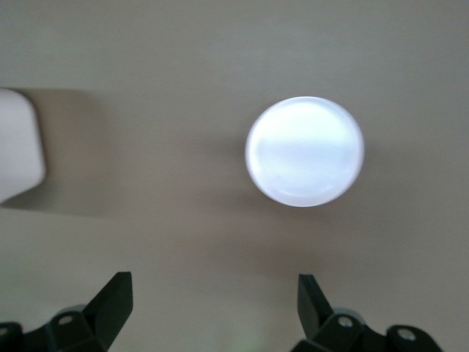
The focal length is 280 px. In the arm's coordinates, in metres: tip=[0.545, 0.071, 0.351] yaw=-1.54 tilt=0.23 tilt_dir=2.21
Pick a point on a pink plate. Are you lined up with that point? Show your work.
Pink plate: pixel (304, 152)
Spot straight below the gripper: (264, 164)
Error right in the picture ≈ 0.066 m
Error up in the picture ≈ 0.021 m
Picture right, in the arm's axes = (cos(yaw), sin(yaw)) = (cos(-1.54), sin(-1.54)) = (0.031, -1.000)
Picture up, in the arm's axes = (-sin(yaw), cos(yaw)) = (1.000, 0.031)
Move = error right × picture right + error up × picture up = 0.066 × (0.031, -1.000) + 0.021 × (1.000, 0.031) = (0.023, -0.065) m
New position = tip + move = (0.545, 0.071) + (0.023, -0.065) = (0.568, 0.006) m
Distance to move = √(0.023² + (-0.065)²) = 0.069 m
Lined up (within 0.02 m)? 0.069 ≥ 0.02, so no
